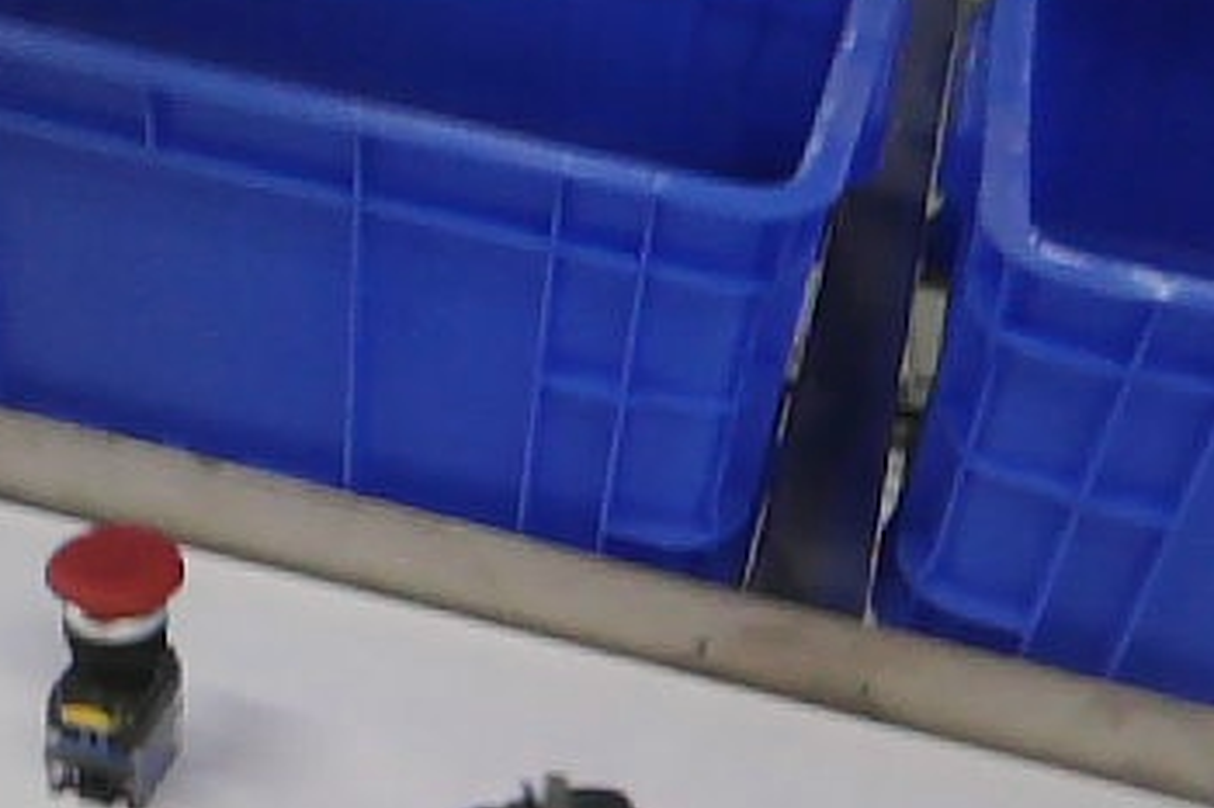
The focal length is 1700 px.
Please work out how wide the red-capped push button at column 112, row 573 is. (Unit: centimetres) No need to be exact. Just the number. 4
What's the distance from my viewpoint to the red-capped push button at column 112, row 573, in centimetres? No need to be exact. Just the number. 48
